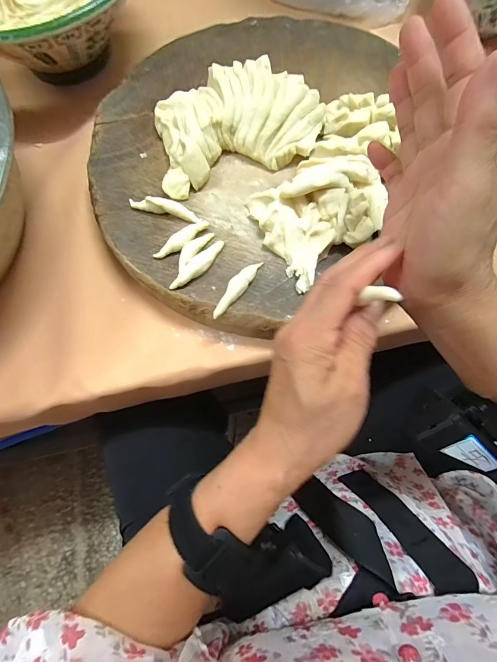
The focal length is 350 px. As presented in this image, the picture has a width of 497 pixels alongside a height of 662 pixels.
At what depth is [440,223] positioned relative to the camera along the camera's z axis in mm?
164

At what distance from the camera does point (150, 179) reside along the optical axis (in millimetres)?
326

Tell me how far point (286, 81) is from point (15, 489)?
1.111 metres

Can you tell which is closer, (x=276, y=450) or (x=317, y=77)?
(x=276, y=450)

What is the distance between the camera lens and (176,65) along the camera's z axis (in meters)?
0.368

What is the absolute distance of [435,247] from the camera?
170 millimetres

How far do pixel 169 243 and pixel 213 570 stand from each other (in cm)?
23.9

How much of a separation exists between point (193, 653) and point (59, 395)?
0.215 m

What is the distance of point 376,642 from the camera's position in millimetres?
180

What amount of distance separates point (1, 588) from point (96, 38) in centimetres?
118.2

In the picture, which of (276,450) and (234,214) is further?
(234,214)

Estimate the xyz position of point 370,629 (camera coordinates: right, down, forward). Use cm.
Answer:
(6.7, 16.3, 18.9)

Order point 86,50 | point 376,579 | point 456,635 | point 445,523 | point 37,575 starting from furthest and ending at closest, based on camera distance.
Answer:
1. point 37,575
2. point 86,50
3. point 445,523
4. point 376,579
5. point 456,635

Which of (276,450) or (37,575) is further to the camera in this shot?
(37,575)

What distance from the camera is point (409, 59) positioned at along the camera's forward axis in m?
0.198

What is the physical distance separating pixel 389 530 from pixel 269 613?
0.363 ft

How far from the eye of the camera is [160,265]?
0.982 feet

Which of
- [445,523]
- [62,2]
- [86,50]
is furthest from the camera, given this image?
[86,50]

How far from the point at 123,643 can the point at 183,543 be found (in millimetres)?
55

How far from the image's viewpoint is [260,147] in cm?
31.6

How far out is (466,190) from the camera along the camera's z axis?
6.06 inches

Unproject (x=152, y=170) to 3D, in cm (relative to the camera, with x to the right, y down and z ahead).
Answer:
(-9.2, -15.4, 33.0)

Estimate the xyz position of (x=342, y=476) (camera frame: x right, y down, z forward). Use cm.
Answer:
(9.4, 14.6, 34.7)
